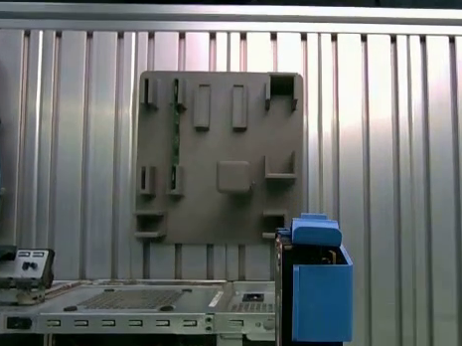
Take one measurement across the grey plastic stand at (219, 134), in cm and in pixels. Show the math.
Physical size ≈ 21.3 cm
Endpoints: (218, 242), (221, 72)
Size in the image = sqrt((221 - 218)^2 + (242 - 72)^2) = 170 px
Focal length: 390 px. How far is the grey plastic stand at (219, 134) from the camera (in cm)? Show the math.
Distance from the camera = focal length * physical size / size in the image = 390 * 21.3 / 170 = 48.9 cm
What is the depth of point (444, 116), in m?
0.513
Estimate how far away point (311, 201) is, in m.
0.501
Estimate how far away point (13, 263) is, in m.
0.356
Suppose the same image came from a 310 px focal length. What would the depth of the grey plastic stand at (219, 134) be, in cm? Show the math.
Distance from the camera = focal length * physical size / size in the image = 310 * 21.3 / 170 = 38.8 cm
